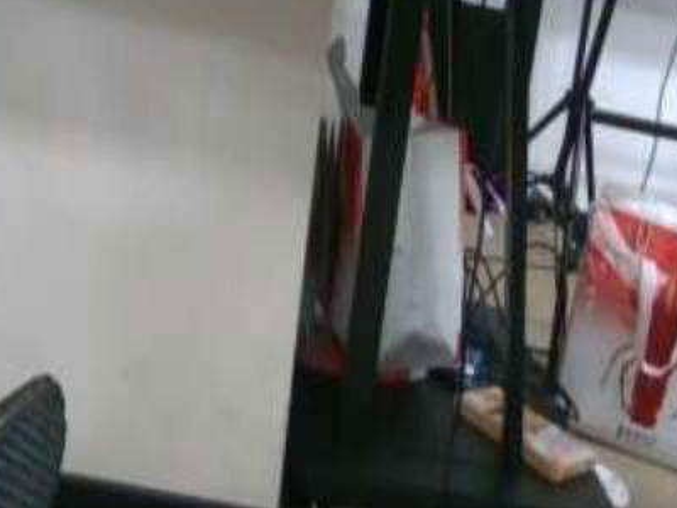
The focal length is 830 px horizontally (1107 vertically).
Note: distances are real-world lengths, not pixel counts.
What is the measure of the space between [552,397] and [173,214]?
0.69m

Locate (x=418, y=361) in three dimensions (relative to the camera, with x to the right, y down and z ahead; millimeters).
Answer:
(112, 115, 1152)

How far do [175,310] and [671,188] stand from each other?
246.7cm

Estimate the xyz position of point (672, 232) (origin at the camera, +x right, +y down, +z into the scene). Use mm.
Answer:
(534, -23, 1323)

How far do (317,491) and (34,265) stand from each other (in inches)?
14.80

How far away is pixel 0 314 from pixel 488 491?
0.58 metres

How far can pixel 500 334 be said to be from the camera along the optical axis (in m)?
1.48

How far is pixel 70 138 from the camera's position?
834mm

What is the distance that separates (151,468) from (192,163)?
262 mm

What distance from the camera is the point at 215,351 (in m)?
0.88

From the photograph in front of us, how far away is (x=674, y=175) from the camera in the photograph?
2915 millimetres

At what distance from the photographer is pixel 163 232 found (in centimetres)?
85.5

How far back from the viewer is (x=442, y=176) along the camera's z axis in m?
1.10

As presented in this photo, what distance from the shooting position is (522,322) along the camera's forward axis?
39.34 inches

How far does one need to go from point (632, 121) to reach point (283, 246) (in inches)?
82.99

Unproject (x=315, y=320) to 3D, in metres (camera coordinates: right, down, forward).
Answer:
(-0.032, 0.073, 1.158)

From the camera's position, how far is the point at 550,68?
9.380 ft

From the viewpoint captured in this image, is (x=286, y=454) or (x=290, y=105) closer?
(x=290, y=105)

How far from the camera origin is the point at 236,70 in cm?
82.5
